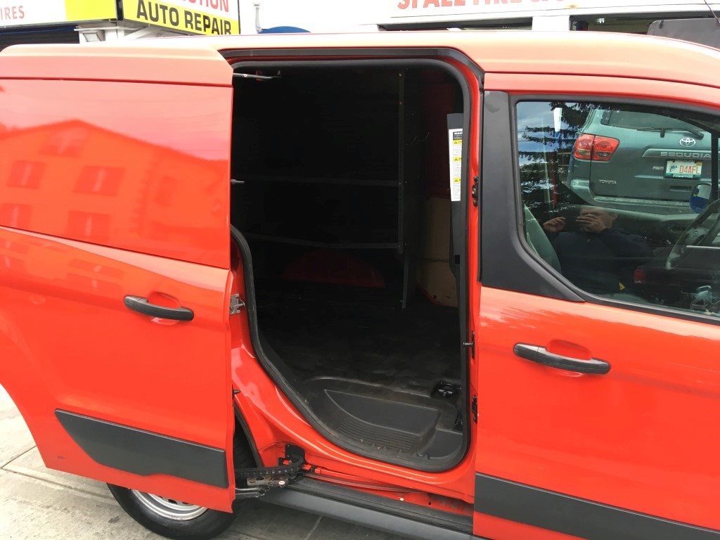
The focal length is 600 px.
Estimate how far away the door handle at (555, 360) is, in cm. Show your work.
Opposite edges: (513, 349), (609, 371)
Real span ≈ 25.5 cm
Apparent span = √((609 - 513)² + (371 - 349)²) = 98 px
Distance = focal length · real span / apparent span = 600 · 25.5 / 98 = 156.1 cm
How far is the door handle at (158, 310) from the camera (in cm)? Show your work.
Opposite edges: (123, 302), (193, 318)
Real span ≈ 21.1 cm
Apparent span = √((193 - 123)² + (318 - 302)²) = 72 px
Distance = focal length · real span / apparent span = 600 · 21.1 / 72 = 175.8 cm
